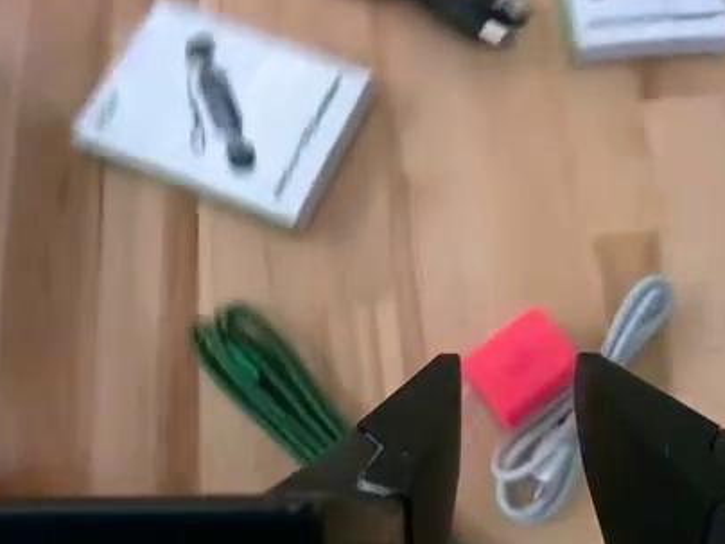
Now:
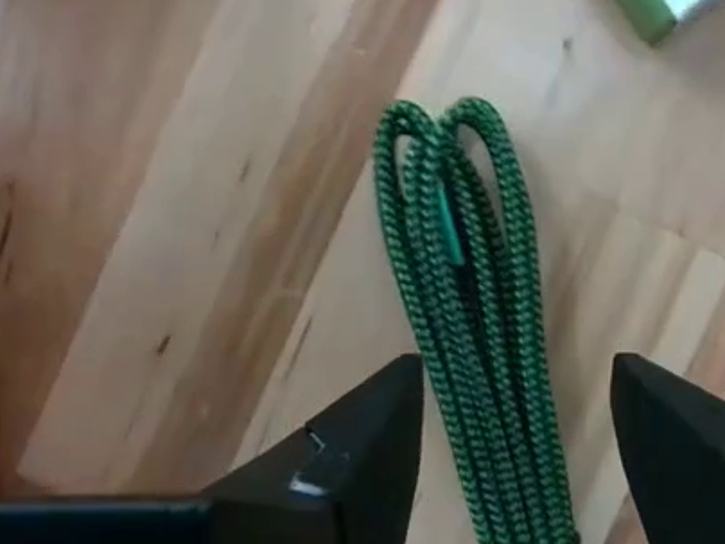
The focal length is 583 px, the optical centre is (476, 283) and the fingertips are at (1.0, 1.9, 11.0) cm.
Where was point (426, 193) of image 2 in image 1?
[230, 356]
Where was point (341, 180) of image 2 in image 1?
[191, 382]
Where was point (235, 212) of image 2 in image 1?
[146, 413]
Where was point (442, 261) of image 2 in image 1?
[249, 380]
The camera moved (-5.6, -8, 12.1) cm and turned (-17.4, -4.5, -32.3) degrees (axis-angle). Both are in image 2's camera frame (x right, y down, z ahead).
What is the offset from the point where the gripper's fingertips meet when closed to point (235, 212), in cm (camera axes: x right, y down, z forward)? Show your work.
Same point in image 1: (146, 413)
Lens distortion: small
Without the rotation = (146, 413) rotated by (17.4, 4.5, 32.3) degrees = (225, 61)
Disparity in y = 61 - 212 = -151 px
Pixels from centre = 61 - 283 = -222 px
Depth = (focal length × move down - pixels from centre × move ahead) / disparity = (583 × (-8) - (-222) × 12.1) / (-151) = (-4664 - (-2686.2)) / (-151) = -1977.8 / (-151) = 13.1 cm
Right of the camera = (x - centre x) × depth / focal length = (235 - 476) × 13.1 / 583 = -5.4 cm
Down from the camera = (y - centre y) × depth / focal length = (212 - 283) × 13.1 / 583 = -1.6 cm
Offset = (right, down, depth) - fingertips = (-5.4, -1.6, 13.1) - (1.0, 1.9, 11.0) = (-6.4, -3.5, 2.1) cm
Between the fingers? no
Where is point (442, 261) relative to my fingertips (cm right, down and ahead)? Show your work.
Same point in image 1: (249, 380)
Lens distortion: small
Without the rotation = (249, 380) rotated by (17.4, 4.5, 32.3) degrees = (325, 86)
Disparity in y = 86 - 261 = -175 px
Pixels from centre = 86 - 283 = -197 px
Depth = (focal length × move down - pixels from centre × move ahead) / disparity = (583 × (-8) - (-197) × 12.1) / (-175) = (-4664 - (-2383.7)) / (-175) = -2280.3 / (-175) = 13.0 cm
Right of the camera = (x - centre x) × depth / focal length = (442 - 476) × 13.0 / 583 = -0.8 cm
Down from the camera = (y - centre y) × depth / focal length = (261 - 283) × 13.0 / 583 = -0.5 cm
Offset = (right, down, depth) - fingertips = (-0.8, -0.5, 13.0) - (1.0, 1.9, 11.0) = (-1.8, -2.4, 2.0) cm
Between the fingers? no
